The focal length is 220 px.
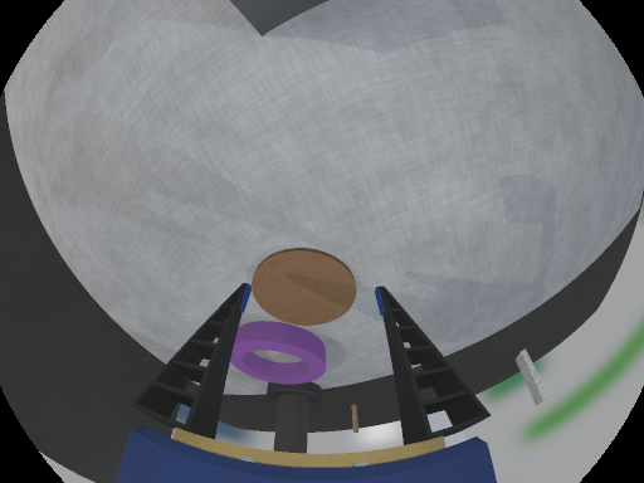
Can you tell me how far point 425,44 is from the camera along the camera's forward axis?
0.08m

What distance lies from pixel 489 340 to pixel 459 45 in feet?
7.30

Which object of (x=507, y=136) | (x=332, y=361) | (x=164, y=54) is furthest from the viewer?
(x=332, y=361)

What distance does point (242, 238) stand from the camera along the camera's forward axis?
0.15 m

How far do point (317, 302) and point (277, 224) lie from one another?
0.08 meters

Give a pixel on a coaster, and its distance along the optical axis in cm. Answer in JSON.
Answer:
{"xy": [303, 287], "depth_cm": 17.4}

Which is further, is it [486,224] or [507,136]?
[486,224]

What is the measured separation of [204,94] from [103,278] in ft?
0.91

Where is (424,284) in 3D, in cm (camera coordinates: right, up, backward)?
(9.1, -3.9, -17.9)

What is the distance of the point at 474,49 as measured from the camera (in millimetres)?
77

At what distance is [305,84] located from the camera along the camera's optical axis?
101 mm

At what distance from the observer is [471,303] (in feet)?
0.65

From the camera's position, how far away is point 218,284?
0.18 meters

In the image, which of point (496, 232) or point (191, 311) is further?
point (191, 311)

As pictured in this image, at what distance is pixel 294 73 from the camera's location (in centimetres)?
9.7

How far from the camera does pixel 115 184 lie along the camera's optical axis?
0.413 feet

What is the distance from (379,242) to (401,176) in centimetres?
5.0

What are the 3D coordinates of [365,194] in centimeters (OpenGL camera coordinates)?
(2.8, 3.0, -13.6)
